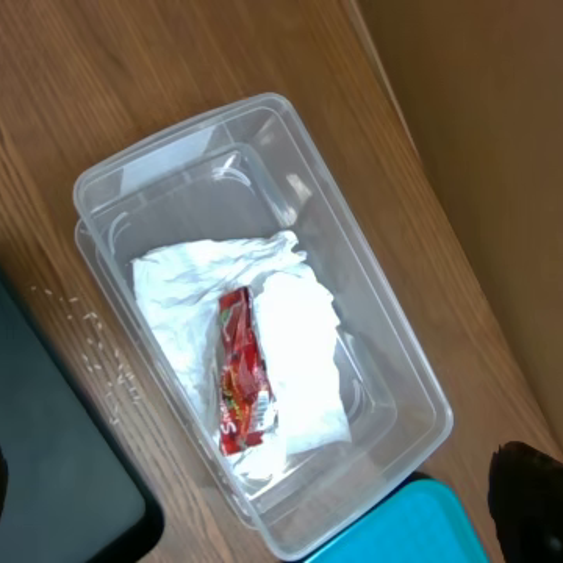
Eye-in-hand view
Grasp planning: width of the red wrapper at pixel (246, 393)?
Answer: Approximately 1.5 inches
